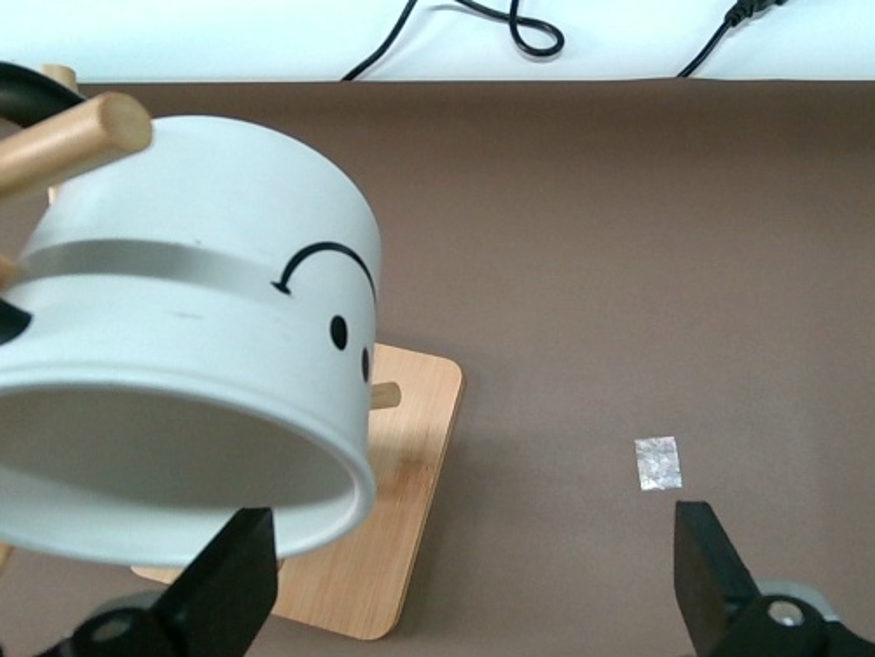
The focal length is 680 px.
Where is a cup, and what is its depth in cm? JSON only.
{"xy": [186, 345], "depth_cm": 12.7}
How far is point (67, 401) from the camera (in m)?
0.161
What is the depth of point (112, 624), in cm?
10.3
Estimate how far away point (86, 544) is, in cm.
17.1
